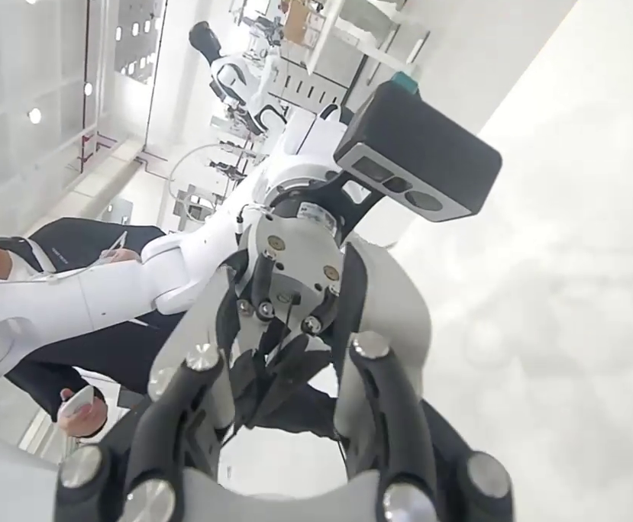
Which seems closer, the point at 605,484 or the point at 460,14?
the point at 605,484

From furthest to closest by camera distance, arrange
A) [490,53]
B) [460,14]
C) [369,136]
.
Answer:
[460,14], [490,53], [369,136]

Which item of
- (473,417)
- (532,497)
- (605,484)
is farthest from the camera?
(473,417)

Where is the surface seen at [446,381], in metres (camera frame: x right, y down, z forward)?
(0.144, 0.138, 0.399)

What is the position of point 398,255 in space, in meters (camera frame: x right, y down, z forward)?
(0.132, -0.009, 0.581)

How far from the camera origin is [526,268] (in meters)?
0.362

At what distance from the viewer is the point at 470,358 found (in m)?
0.381

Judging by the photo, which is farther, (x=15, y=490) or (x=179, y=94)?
(x=179, y=94)

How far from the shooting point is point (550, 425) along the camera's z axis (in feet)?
0.964

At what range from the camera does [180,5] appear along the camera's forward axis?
554.9cm

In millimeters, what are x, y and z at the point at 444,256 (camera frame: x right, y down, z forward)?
(169, -6, 477)

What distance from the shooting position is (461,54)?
1.967m

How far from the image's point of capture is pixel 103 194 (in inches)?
226.13

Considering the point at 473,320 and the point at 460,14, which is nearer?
the point at 473,320

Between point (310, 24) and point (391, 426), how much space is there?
3014mm

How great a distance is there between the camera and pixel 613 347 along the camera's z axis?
0.909 feet

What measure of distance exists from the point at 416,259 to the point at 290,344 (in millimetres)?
373

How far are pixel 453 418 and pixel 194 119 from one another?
696.3 centimetres

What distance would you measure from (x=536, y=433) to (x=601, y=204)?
204 millimetres

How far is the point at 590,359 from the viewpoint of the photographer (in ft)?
0.939

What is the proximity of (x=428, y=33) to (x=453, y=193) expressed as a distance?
2.781 m

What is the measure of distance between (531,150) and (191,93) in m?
6.899

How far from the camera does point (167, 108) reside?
6137 millimetres
